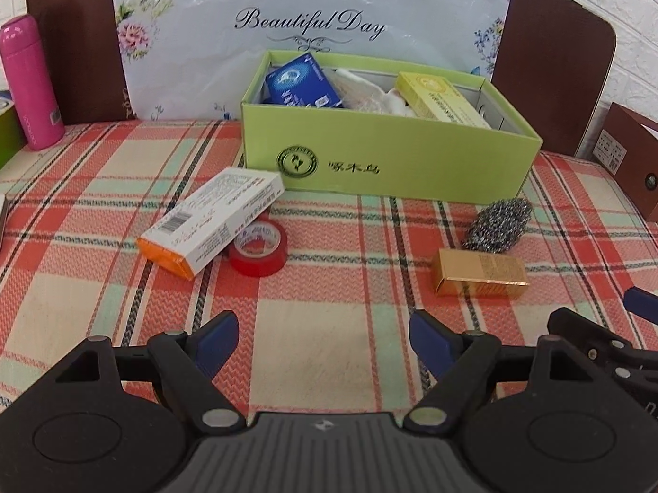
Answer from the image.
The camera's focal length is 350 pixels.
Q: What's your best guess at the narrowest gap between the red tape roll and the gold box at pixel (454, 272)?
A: 11.1 centimetres
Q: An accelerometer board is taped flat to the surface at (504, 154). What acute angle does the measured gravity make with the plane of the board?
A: 1 deg
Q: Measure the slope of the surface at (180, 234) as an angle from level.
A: 18 deg
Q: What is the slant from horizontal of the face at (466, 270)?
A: 4 deg
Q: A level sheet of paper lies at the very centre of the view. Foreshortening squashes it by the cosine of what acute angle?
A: 42 deg
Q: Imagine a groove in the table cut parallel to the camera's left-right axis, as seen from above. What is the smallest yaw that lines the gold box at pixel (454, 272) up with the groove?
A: 3 deg
